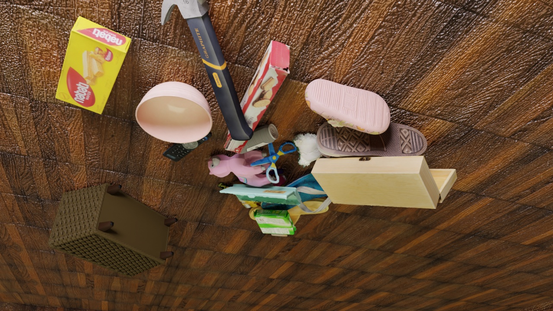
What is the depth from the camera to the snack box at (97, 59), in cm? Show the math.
Edge pixels: (104, 26), (73, 104)
Real size across the line of sight ≈ 16.0 cm
Size in pixels = √((104 - 73)² + (104 - 26)²) = 84 px
Focal length ≈ 400 px
Depth = focal length · real size / size in pixels = 400 · 16.0 / 84 = 76.2 cm
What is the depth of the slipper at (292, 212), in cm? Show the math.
Edge pixels: (249, 217), (328, 207)
Real size across the line of sight ≈ 24.6 cm
Size in pixels = √((328 - 249)² + (217 - 207)²) = 80 px
Depth = focal length · real size / size in pixels = 400 · 24.6 / 80 = 123.0 cm
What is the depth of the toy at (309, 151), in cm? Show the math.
Edge pixels: (300, 133), (308, 165)
Real size across the line of sight ≈ 8.1 cm
Size in pixels = √((308 - 300)² + (165 - 133)²) = 33 px
Depth = focal length · real size / size in pixels = 400 · 8.1 / 33 = 98.2 cm
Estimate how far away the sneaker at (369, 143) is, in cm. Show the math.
Edge pixels: (316, 139), (426, 140)
Real size across the line of sight ≈ 25.7 cm
Size in pixels = √((426 - 316)² + (140 - 139)²) = 110 px
Depth = focal length · real size / size in pixels = 400 · 25.7 / 110 = 93.5 cm
